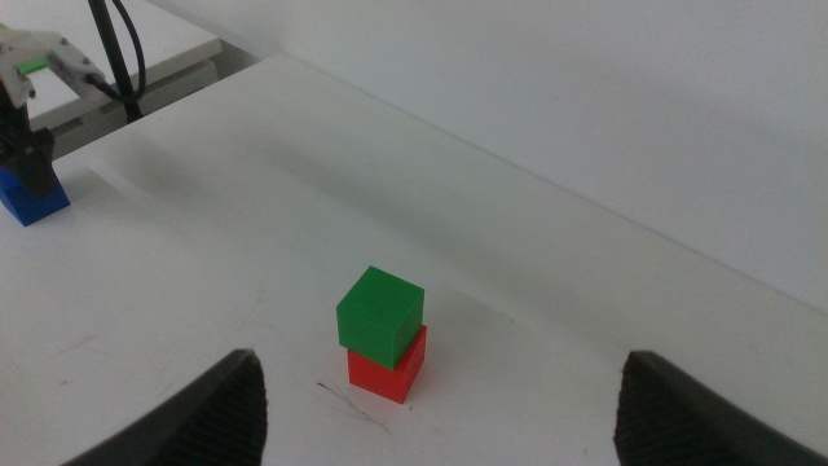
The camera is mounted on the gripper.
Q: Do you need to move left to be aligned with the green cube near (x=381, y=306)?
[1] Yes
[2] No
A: 1
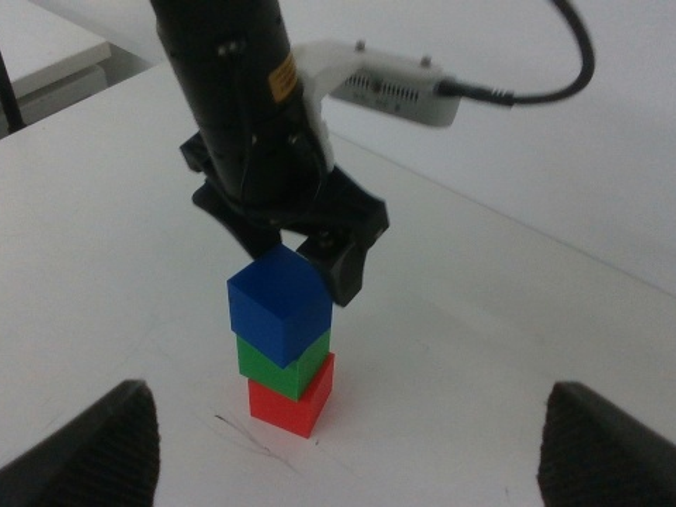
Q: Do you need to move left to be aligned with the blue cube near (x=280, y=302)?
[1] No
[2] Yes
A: 2
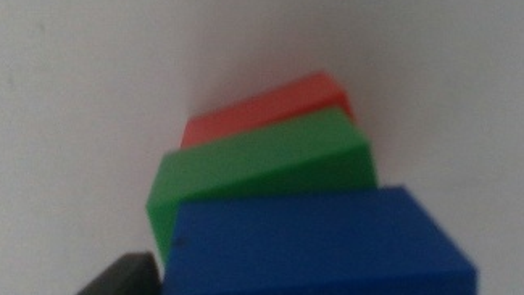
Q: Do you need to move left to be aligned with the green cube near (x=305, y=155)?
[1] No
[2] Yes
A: 2
